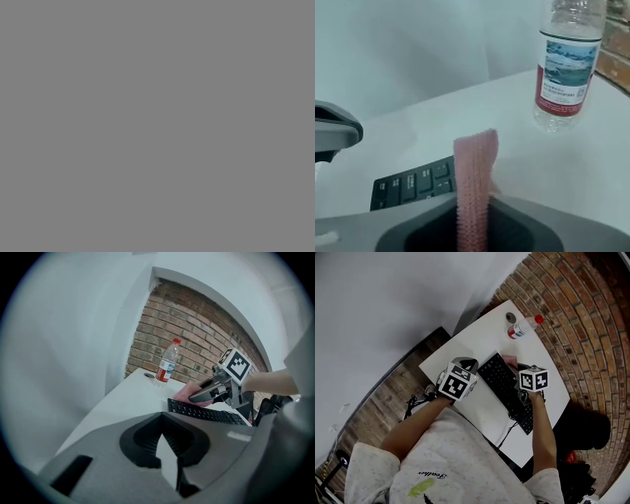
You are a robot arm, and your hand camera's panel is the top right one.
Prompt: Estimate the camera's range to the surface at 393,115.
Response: Approx. 11.6in.

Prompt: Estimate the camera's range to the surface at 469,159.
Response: Approx. 3.7in.

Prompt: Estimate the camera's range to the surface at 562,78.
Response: Approx. 5.3in.

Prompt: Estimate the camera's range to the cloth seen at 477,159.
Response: Approx. 3.6in.

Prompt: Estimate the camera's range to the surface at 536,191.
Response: Approx. 5.8in.

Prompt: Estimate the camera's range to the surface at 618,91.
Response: Approx. 8.8in.

